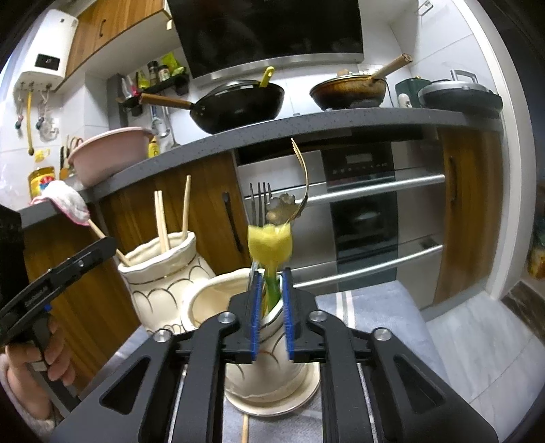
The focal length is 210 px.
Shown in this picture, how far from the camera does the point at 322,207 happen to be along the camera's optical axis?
19.53 inches

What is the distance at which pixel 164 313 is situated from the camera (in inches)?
5.62

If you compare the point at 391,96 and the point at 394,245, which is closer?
the point at 394,245

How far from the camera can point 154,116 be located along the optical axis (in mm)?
881

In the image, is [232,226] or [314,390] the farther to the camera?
[232,226]

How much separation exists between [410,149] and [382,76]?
0.278 metres

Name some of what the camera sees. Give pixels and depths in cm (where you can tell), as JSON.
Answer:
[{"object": "steel oven", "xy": [374, 211], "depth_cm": 49.7}, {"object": "spoon", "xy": [279, 212], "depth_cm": 15.9}, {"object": "loose chopstick", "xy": [244, 429]}]

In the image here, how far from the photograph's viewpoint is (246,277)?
6.76 inches

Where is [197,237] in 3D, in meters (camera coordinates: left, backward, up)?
(0.196, -0.523, -0.032)

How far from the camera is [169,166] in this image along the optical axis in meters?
0.443

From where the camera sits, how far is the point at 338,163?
1.534ft

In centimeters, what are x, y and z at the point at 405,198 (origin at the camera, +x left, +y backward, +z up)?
(-35.9, -48.5, 7.1)

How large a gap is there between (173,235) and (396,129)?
22.87 inches

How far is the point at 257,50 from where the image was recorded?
75.2 cm

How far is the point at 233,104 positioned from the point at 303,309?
657 millimetres

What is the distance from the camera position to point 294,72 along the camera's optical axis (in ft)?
2.875

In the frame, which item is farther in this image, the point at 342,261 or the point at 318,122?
the point at 342,261

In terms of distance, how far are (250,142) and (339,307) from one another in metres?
0.363
